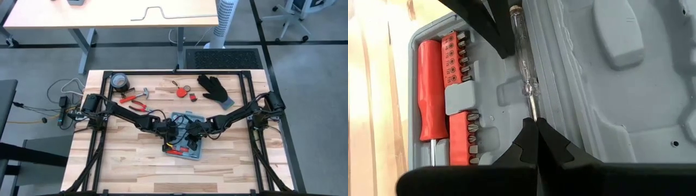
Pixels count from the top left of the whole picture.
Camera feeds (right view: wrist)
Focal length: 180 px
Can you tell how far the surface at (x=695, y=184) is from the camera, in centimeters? 3.6 cm.
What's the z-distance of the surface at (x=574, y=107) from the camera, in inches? 4.5 in.
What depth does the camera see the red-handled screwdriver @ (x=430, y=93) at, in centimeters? 15.0 cm.
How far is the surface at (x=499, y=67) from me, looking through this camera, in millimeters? 142 mm.
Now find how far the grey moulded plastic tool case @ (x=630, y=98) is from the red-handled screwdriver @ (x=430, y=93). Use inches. 6.1 in.
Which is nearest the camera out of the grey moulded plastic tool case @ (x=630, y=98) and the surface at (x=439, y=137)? The grey moulded plastic tool case @ (x=630, y=98).
